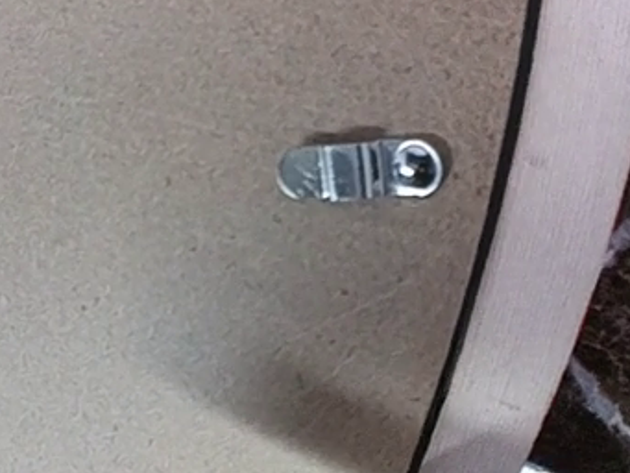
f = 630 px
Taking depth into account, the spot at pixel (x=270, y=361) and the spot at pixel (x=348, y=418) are 1.9 centimetres apart.
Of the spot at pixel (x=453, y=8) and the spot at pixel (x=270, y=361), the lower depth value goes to the spot at pixel (x=453, y=8).
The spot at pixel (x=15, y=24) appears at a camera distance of 13.3 centimetres.
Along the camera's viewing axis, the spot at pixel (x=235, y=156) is 11.5 centimetres out.
